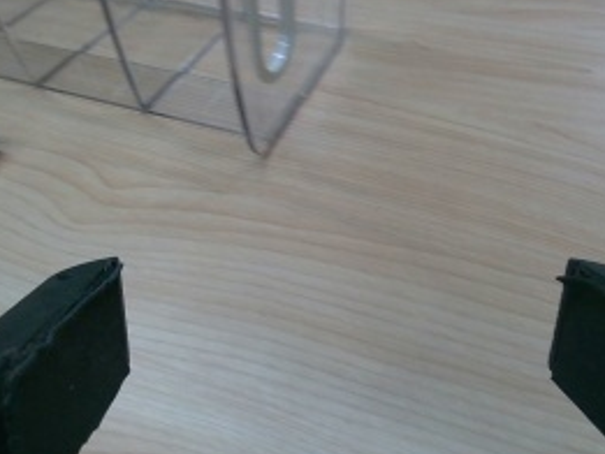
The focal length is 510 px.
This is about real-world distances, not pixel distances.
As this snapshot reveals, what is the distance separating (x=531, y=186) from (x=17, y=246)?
0.770ft

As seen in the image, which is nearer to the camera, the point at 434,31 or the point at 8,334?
the point at 8,334

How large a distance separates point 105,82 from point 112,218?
0.382ft

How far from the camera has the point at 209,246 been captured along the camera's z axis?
0.218m

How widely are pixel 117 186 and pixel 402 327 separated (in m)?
0.152

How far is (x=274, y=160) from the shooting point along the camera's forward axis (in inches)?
9.88

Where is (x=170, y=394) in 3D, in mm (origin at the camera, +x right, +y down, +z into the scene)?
(-47, 60, 177)

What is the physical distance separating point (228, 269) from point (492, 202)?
120mm

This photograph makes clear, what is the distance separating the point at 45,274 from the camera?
0.213 m

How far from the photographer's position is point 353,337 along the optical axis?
0.187 meters

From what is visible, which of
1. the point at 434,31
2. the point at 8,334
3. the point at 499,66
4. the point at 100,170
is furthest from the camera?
the point at 434,31

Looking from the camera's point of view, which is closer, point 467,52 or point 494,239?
point 494,239

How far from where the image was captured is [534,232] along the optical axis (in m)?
0.214

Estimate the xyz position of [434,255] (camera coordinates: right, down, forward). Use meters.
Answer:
(0.055, 0.012, 0.209)

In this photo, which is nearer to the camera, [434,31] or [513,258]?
[513,258]

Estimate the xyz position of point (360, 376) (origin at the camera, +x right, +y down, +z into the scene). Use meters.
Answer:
(0.021, 0.053, 0.177)

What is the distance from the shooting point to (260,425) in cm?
16.8

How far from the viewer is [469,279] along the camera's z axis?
0.658 ft

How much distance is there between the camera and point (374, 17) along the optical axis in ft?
1.097

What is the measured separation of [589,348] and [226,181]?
0.610ft

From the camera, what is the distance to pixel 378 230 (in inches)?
8.62

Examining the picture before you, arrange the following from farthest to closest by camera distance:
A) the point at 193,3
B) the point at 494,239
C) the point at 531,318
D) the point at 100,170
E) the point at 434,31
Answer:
the point at 193,3 > the point at 434,31 > the point at 100,170 > the point at 494,239 > the point at 531,318

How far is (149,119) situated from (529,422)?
233 millimetres
